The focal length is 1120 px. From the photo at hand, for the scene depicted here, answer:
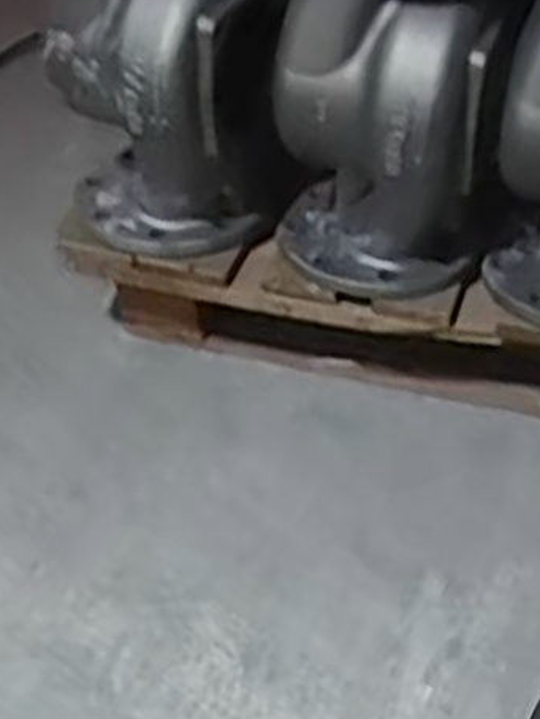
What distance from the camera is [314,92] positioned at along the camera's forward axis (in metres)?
1.044

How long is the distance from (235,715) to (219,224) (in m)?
0.518

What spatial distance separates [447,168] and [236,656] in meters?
0.491

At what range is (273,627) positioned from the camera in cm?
102.1

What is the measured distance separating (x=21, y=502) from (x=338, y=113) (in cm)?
49.6

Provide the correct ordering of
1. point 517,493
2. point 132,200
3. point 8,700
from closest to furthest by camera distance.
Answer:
point 8,700 < point 517,493 < point 132,200

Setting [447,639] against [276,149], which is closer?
[447,639]

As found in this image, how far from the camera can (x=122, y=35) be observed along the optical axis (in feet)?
3.425

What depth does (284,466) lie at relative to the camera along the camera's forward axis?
1.190 meters

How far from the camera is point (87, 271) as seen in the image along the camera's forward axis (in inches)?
48.46

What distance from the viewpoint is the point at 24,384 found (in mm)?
1287

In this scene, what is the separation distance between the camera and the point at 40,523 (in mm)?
1124

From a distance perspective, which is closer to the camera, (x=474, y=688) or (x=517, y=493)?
(x=474, y=688)

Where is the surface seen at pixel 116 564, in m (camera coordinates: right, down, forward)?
(-0.147, 0.197, 1.082)

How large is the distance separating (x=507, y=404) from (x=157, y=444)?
39.1cm

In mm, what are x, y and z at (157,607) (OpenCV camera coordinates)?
(-103, 229, 1037)

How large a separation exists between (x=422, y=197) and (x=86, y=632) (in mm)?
523

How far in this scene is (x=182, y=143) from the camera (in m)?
1.078

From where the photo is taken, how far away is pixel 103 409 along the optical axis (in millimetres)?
1255

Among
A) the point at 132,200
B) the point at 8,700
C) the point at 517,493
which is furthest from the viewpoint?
the point at 132,200

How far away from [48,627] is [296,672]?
0.757 ft

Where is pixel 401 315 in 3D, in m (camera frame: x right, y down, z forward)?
(0.137, -0.045, 1.159)
